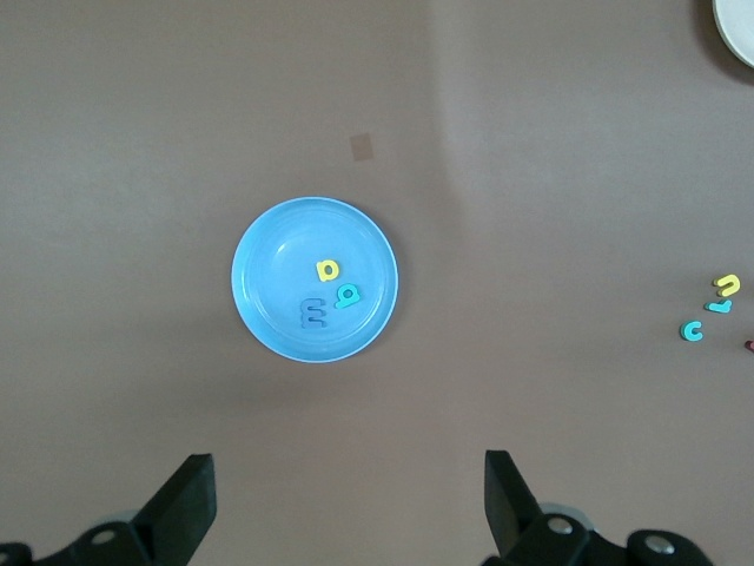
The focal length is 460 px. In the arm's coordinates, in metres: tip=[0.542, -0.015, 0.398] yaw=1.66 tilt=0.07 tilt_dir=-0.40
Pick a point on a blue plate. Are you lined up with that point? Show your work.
Blue plate: at (315, 270)
Spot straight below the gripper: (382, 291)
Error right in the picture ≈ -0.083 m
Error up in the picture ≈ 0.026 m
Picture right, in the arm's axes = (cos(yaw), sin(yaw)) = (cos(1.66), sin(1.66)) = (-0.089, 0.996)
Picture up, in the arm's axes = (-sin(yaw), cos(yaw)) = (-0.996, -0.089)
Move = error right · picture right + error up · picture up = -0.083 · (-0.089, 0.996) + 0.026 · (-0.996, -0.089) = (-0.019, -0.085) m
Goal = tip + move = (0.542, -0.015) + (-0.019, -0.085) = (0.523, -0.100) m
Distance to move = √((-0.019)² + (-0.085)²) = 0.087 m
Lined up (within 0.02 m)? 0.087 ≥ 0.02, so no
